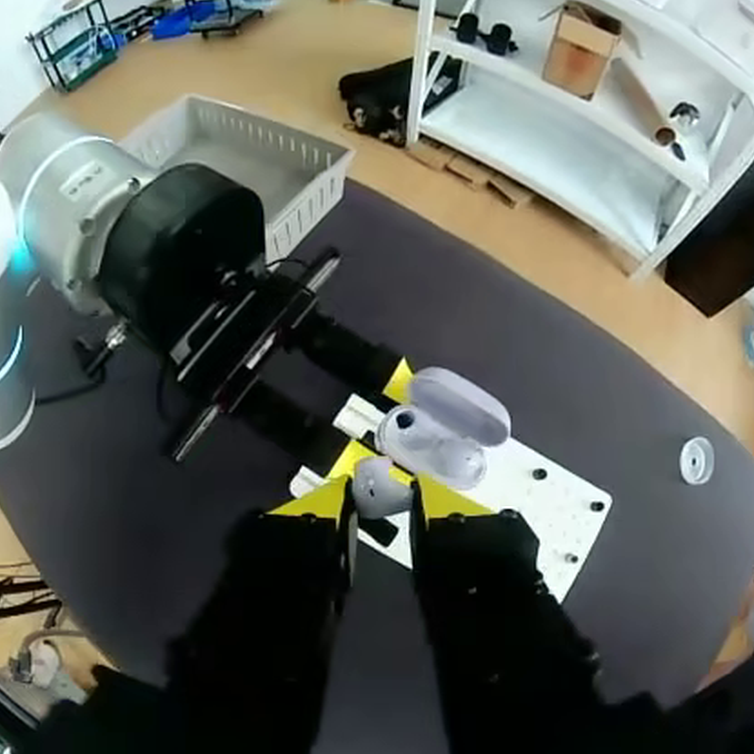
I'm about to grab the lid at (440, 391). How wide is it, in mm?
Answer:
About 21 millimetres across.
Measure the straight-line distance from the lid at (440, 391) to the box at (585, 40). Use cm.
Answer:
About 112.4 centimetres apart.
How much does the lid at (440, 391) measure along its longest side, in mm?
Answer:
Probably 48 millimetres.
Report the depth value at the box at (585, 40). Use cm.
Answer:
Its depth is about 70.6 centimetres.
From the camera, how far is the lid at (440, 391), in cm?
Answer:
Its depth is about 15.5 centimetres.
